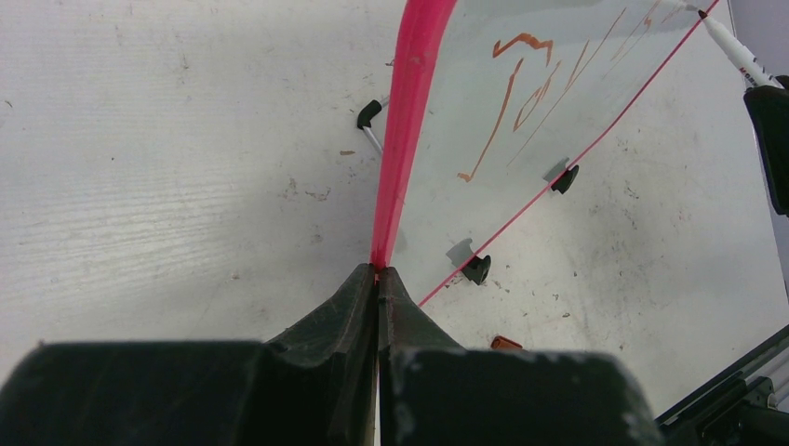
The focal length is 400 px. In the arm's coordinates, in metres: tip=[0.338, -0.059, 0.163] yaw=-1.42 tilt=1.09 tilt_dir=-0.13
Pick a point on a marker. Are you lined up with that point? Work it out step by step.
Marker: at (741, 56)
Spot straight below the gripper: (284, 276)
Gap right in the picture ≈ 0.243 m
Gap up in the picture ≈ 0.143 m
Picture right, in the arm's axes = (cos(yaw), sin(yaw)) = (cos(-1.42), sin(-1.42)) = (0.150, -0.989)
Picture up, in the arm's axes = (-sin(yaw), cos(yaw)) = (0.989, 0.150)
Move = gap right × picture right + gap up × picture up = 0.243 × (0.150, -0.989) + 0.143 × (0.989, 0.150) = (0.178, -0.219) m
Target = tip + move = (0.338, -0.059) + (0.178, -0.219) = (0.516, -0.278) m
Length of the move = √(0.178² + (-0.219)²) = 0.282 m
Lined up (within 0.02 m)? 0.282 ≥ 0.02, so no
